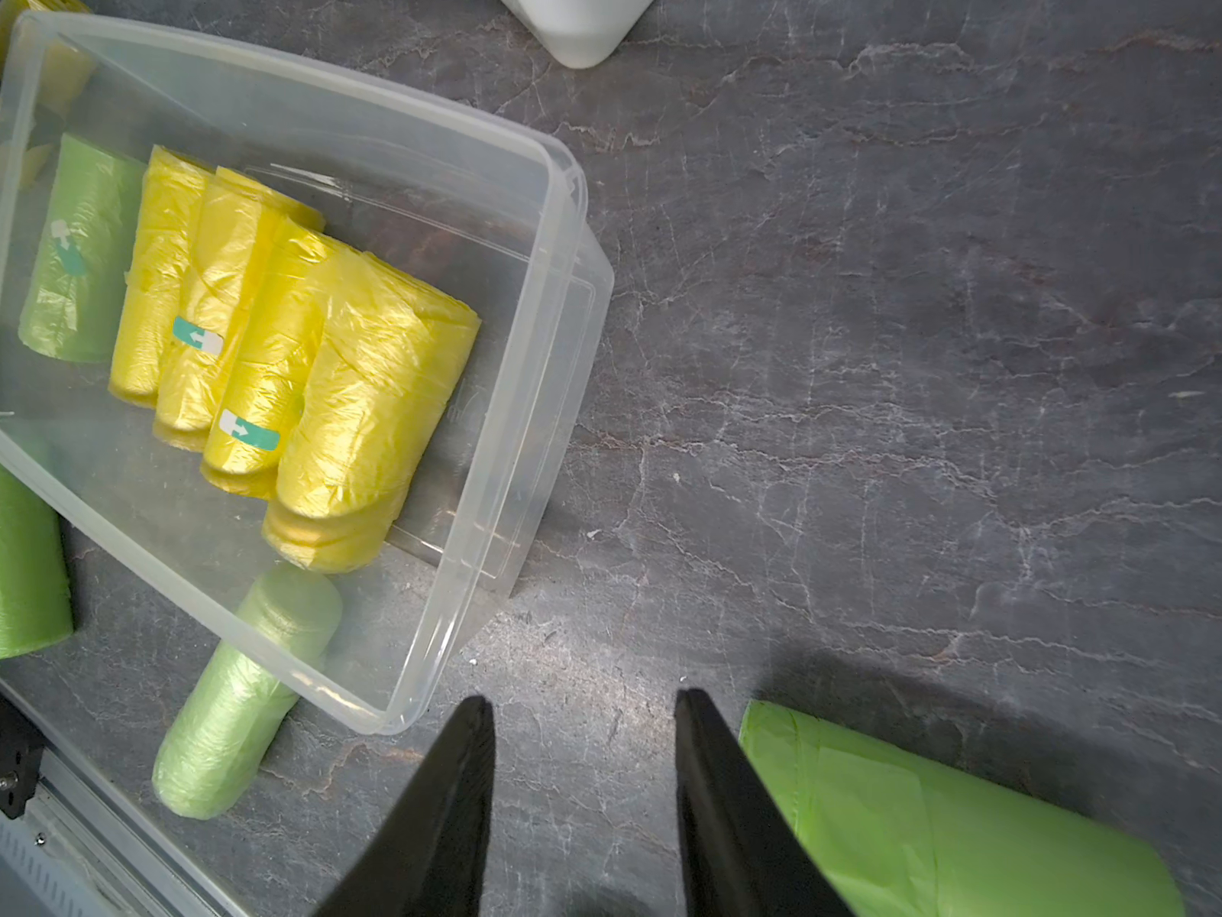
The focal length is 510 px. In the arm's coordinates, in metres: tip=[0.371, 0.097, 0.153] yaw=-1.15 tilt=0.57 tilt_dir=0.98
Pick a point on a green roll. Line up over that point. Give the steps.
Green roll: at (968, 825)
Going straight down, the gripper lands at: (685, 568)
Error right in the image ≈ 0.097 m
Error up in the image ≈ -0.063 m
Image right, in the arm's axes = (cos(yaw), sin(yaw)) = (cos(-1.15), sin(-1.15)) = (0.408, -0.913)
Image up, in the arm's axes = (-sin(yaw), cos(yaw)) = (0.913, 0.408)
Move = error right × image right + error up × image up = 0.097 × (0.408, -0.913) + (-0.063) × (0.913, 0.408) = (-0.018, -0.114) m
Target = tip + move = (0.371, 0.097) + (-0.018, -0.114) = (0.353, -0.017) m
Length of the move = √((-0.018)² + (-0.114)²) = 0.115 m
Lined up before moving (within 0.02 m)? 0.115 ≥ 0.02, so no
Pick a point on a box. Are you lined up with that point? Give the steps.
Box: at (556, 263)
Going straight down, the gripper lands at: (685, 568)
Error right in the image ≈ -0.028 m
Error up in the image ≈ 0.104 m
Image right, in the arm's axes = (cos(yaw), sin(yaw)) = (cos(-1.15), sin(-1.15)) = (0.408, -0.913)
Image up, in the arm's axes = (-sin(yaw), cos(yaw)) = (0.913, 0.408)
Move = error right × image right + error up × image up = -0.028 × (0.408, -0.913) + 0.104 × (0.913, 0.408) = (0.084, 0.068) m
Target = tip + move = (0.371, 0.097) + (0.084, 0.068) = (0.455, 0.165) m
Length of the move = √(0.084² + 0.068²) = 0.108 m
Lined up (within 0.02 m)? 0.108 ≥ 0.02, so no
